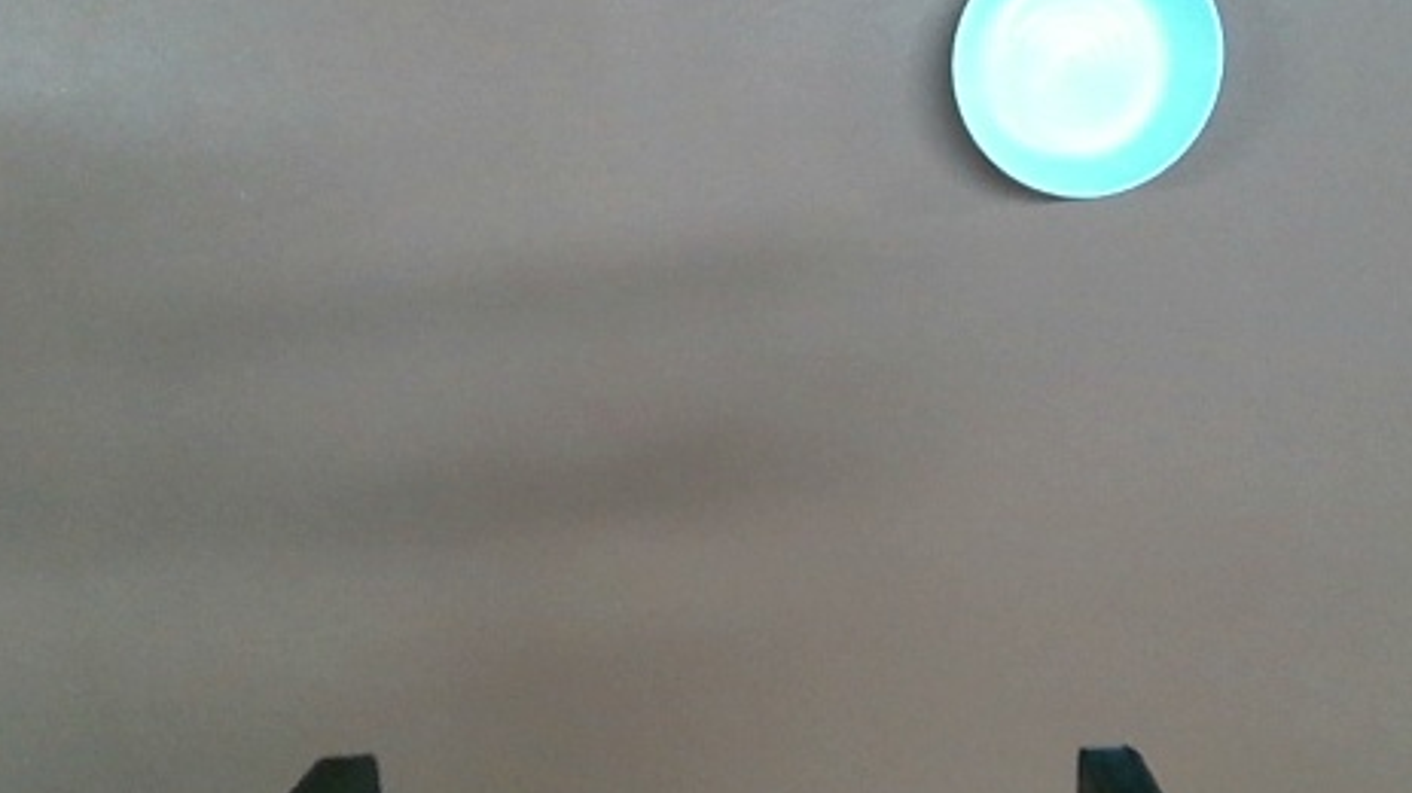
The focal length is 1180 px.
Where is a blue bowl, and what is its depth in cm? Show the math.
Position in the image: (1090, 32)
Endpoints: (953, 61), (1221, 61)
Span in the image = 1221 - 953 = 268 px
Real span ≈ 12.2 cm
Depth = focal length * real span / span in the image = 1180 * 12.2 / 268 = 53.7 cm
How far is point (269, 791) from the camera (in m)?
0.675
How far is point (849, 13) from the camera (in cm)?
56.5
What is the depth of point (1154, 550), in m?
0.616
